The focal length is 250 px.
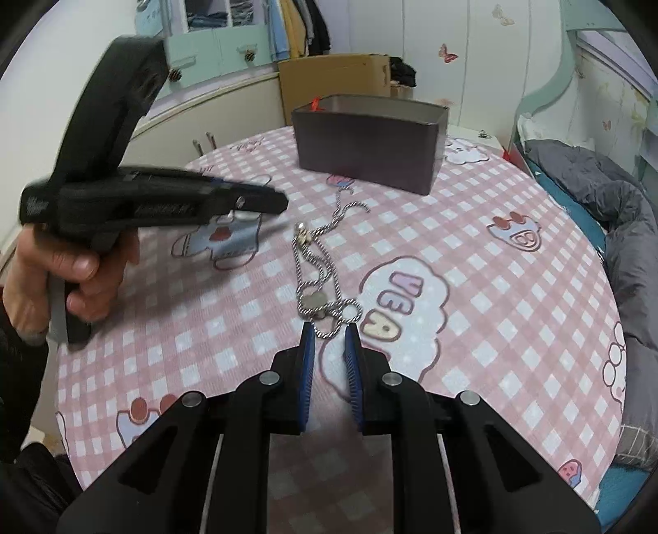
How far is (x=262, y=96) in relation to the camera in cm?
89.6

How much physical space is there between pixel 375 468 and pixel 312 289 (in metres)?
0.106

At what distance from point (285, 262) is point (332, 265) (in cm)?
3.2

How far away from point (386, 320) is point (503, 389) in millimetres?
78

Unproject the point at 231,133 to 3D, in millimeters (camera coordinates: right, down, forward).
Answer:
(-376, -520, 838)

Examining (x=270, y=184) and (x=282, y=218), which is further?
(x=270, y=184)

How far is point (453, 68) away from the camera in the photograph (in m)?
1.045

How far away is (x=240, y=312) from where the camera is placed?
146 millimetres

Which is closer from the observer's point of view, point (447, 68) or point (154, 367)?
point (154, 367)

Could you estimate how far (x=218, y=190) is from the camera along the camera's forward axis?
0.114 m

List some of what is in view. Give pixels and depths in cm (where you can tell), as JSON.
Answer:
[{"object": "box", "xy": [366, 156], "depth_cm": 21.3}, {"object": "flat pendant", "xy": [313, 302], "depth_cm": 14.7}, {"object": "necklace", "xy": [325, 251]}, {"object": "small pearl", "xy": [301, 227], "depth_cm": 19.3}]

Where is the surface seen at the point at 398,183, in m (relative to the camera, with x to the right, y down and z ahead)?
(0.063, -0.076, 0.216)

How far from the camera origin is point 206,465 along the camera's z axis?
0.051m

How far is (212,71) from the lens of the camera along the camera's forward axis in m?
0.705

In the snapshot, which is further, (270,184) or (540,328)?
(270,184)

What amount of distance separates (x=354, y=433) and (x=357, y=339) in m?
0.044

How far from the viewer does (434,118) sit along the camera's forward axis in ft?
0.739

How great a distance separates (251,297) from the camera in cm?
15.3
